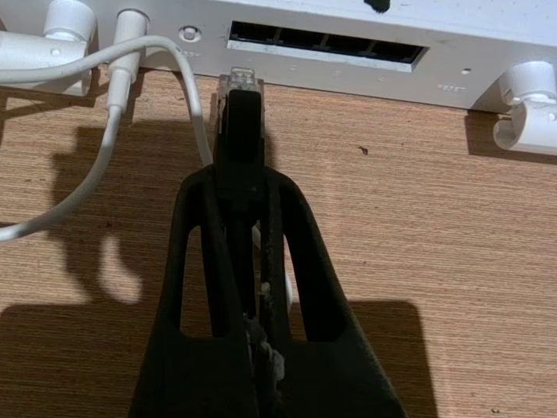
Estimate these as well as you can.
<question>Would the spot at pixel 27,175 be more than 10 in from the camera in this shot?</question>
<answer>No.</answer>
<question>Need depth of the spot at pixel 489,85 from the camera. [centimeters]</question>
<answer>17.0 cm.</answer>
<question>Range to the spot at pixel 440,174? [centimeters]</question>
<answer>17.1 cm.</answer>
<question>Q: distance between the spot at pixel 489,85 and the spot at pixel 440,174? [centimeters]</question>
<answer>3.1 cm.</answer>
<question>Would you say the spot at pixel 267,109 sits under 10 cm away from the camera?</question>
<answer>No.</answer>
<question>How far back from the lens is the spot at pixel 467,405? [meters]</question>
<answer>0.146 m.</answer>
